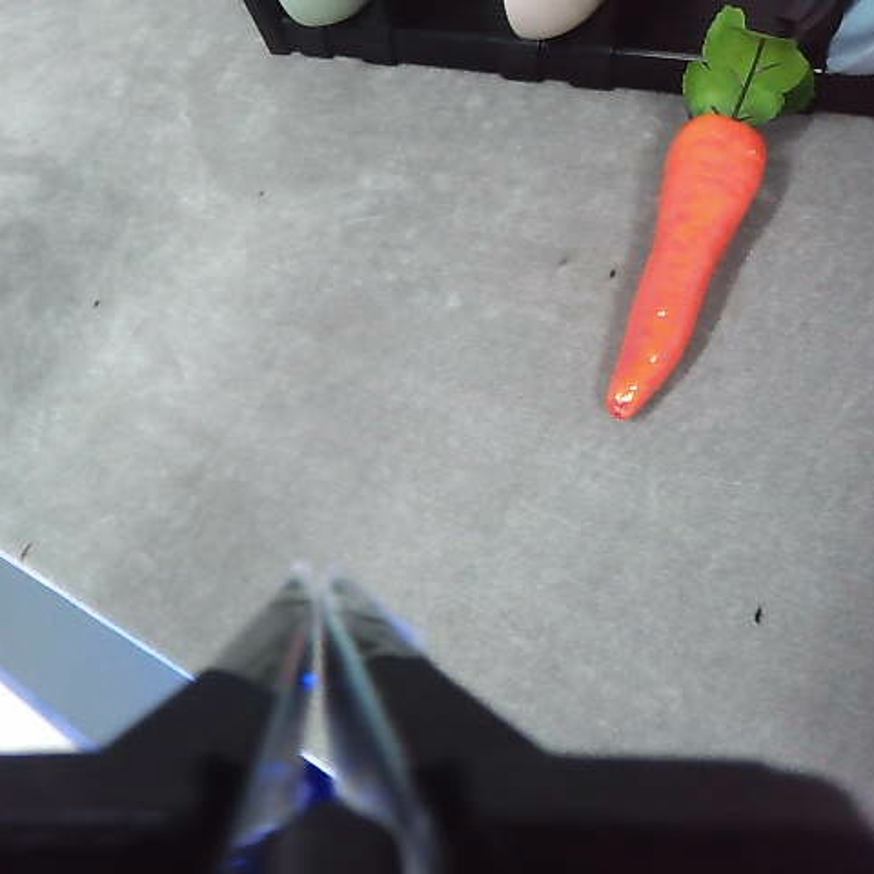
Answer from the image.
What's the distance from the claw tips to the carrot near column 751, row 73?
33.6 centimetres
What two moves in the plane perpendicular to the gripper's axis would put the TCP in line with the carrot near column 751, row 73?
right: 18.4 centimetres, up: 8.9 centimetres
